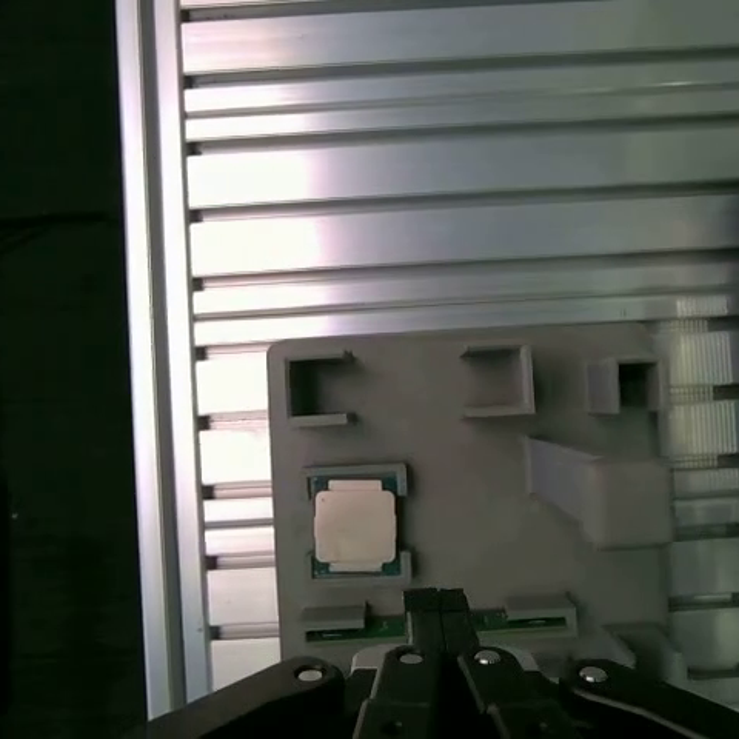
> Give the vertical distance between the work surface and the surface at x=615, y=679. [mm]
Relative to the work surface, the height of the surface at x=615, y=679 is 242 mm.
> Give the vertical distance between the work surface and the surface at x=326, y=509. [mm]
Relative to the work surface, the height of the surface at x=326, y=509 is 22 mm.
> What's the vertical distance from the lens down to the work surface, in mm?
The lens's height over the work surface is 350 mm.
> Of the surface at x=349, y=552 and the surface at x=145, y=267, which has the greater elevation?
The one that's higher is the surface at x=349, y=552.
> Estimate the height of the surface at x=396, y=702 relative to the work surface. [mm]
Measured up from the work surface, the surface at x=396, y=702 is at 255 mm.
